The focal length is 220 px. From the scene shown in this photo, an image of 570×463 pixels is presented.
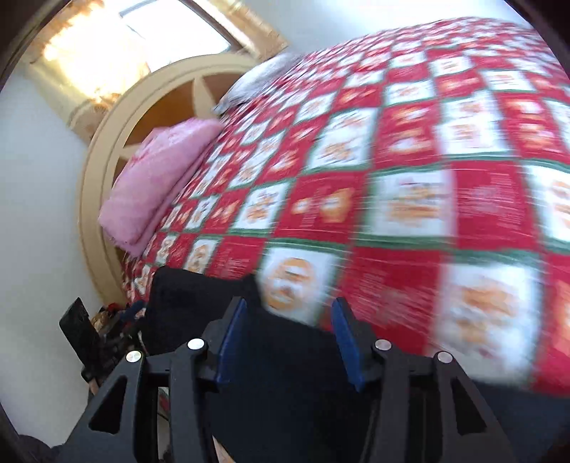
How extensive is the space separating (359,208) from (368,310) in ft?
0.31

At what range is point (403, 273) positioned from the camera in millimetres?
143

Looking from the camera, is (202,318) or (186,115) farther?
(186,115)

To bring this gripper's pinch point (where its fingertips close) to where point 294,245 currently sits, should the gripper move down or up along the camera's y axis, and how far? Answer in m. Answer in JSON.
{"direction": "up", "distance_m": 0.036}

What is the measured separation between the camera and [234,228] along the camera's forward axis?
300 millimetres

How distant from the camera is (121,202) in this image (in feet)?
1.77

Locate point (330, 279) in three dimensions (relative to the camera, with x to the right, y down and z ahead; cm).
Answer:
(3.5, 2.8, 17.6)

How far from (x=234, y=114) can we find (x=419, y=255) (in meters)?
1.03

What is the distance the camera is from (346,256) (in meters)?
0.18

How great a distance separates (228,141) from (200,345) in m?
0.66

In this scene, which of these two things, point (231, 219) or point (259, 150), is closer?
point (231, 219)

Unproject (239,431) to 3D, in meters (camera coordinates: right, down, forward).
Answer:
(-0.037, 0.143, 0.120)

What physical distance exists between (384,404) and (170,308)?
0.979 feet

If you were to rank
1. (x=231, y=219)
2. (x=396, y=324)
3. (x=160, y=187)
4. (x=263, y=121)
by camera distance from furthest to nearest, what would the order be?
(x=160, y=187)
(x=263, y=121)
(x=231, y=219)
(x=396, y=324)

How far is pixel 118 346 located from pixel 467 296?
1.238 feet

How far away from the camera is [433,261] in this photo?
0.432ft

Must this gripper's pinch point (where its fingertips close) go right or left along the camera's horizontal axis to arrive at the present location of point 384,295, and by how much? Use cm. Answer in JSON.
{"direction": "right", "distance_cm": 6.9}

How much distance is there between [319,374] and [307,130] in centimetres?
35.2

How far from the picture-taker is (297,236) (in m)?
0.22

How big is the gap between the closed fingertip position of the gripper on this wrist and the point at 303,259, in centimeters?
7.6

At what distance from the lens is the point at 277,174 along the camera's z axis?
0.31m

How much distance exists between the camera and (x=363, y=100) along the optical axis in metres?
0.29

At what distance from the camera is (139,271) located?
53.8 cm

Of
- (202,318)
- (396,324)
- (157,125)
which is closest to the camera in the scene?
(396,324)

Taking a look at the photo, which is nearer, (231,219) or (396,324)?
(396,324)

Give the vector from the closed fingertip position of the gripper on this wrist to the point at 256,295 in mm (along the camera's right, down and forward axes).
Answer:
(-31, 12, 77)

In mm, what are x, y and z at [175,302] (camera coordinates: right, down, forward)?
(-154, 79, 266)
